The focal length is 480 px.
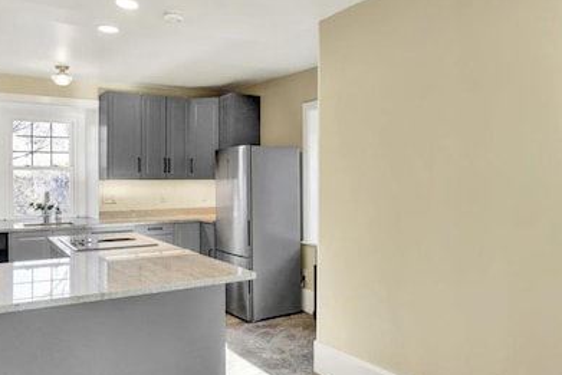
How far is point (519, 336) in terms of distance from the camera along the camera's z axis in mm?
2184

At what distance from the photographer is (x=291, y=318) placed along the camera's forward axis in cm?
483

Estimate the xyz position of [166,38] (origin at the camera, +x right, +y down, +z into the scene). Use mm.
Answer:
(-905, -1178, 3821)

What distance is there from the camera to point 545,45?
2062 millimetres

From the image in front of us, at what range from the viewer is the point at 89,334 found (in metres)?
2.13

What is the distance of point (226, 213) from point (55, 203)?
196 centimetres

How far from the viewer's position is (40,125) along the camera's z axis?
5333mm

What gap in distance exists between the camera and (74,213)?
5.50 m

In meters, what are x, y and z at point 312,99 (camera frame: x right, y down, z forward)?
(0.32, -0.87, 4.79)

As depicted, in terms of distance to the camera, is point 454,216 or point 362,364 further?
point 362,364

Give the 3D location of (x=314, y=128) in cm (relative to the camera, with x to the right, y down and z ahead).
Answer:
(33, -59, 487)

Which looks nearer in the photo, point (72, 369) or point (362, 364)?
point (72, 369)

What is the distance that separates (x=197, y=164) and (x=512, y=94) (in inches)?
160

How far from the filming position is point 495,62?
2.27m

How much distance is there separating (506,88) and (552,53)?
241mm

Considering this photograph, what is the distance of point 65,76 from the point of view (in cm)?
459

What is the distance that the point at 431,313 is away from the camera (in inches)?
102

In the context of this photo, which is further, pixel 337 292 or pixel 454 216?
pixel 337 292

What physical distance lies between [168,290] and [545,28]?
2.00 metres

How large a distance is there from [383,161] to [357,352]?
123 centimetres

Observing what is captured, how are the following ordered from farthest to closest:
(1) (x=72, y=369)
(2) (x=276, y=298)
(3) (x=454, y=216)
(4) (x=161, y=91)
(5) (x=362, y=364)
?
(4) (x=161, y=91)
(2) (x=276, y=298)
(5) (x=362, y=364)
(3) (x=454, y=216)
(1) (x=72, y=369)

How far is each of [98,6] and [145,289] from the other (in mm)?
2028

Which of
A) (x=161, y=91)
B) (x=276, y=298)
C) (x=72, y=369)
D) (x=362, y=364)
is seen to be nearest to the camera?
(x=72, y=369)
